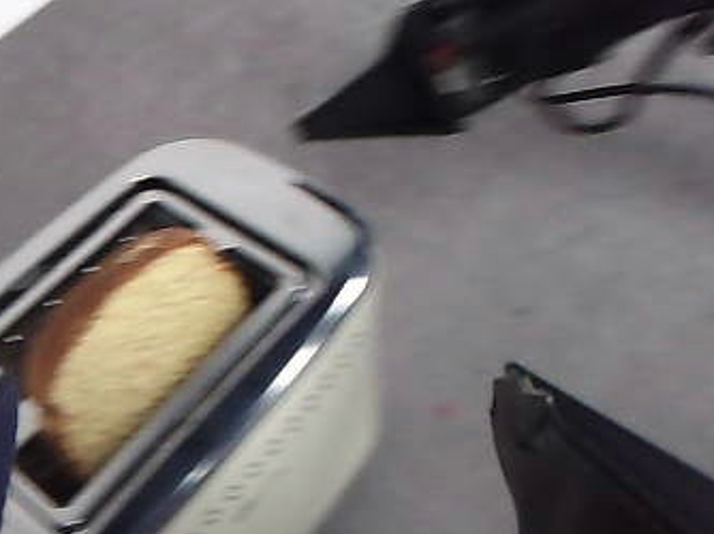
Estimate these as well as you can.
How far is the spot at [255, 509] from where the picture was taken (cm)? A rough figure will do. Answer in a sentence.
Looking through the camera, the spot at [255, 509] is about 45cm away.
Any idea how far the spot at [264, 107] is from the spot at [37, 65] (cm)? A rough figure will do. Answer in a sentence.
The direct distance between the spot at [264, 107] and the spot at [37, 65] works out to 22cm.
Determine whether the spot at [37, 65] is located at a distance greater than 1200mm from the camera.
no
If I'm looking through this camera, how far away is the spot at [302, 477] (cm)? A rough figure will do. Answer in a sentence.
The spot at [302, 477] appears at a camera distance of 48cm.
